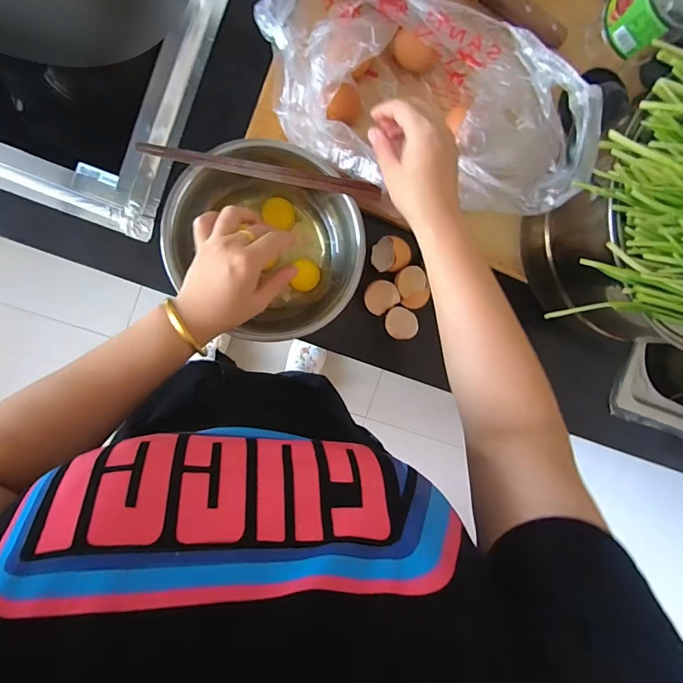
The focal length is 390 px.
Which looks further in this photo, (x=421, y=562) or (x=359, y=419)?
(x=359, y=419)

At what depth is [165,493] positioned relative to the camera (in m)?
0.201

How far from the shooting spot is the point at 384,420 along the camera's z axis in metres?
1.288

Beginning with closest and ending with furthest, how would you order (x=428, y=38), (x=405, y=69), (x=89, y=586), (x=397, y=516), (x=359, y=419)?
(x=89, y=586) → (x=397, y=516) → (x=428, y=38) → (x=405, y=69) → (x=359, y=419)

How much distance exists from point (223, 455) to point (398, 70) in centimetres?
48.9

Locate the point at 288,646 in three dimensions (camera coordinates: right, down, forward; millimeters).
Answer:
(-60, 344, 445)

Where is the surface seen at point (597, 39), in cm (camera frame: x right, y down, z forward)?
(33.7, -39.7, 51.9)

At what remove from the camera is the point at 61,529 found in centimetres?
17.8

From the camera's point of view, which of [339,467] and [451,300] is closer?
[339,467]

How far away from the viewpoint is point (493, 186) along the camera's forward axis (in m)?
0.425

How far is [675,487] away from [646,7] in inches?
46.94

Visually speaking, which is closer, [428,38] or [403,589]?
[403,589]

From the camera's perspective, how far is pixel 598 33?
20.35 inches

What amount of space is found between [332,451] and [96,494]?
0.421ft

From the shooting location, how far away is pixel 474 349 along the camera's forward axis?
33.2 cm

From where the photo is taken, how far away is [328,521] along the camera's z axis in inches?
8.28

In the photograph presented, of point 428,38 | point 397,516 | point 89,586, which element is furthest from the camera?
point 428,38

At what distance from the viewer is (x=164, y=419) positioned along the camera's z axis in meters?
0.425

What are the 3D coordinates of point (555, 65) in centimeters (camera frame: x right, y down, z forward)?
(18.0, -23.2, 33.2)

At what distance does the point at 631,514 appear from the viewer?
4.093 feet

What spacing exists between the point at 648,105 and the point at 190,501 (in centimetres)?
46.0

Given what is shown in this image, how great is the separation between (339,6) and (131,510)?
1.651ft

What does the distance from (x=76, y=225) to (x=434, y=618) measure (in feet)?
1.935
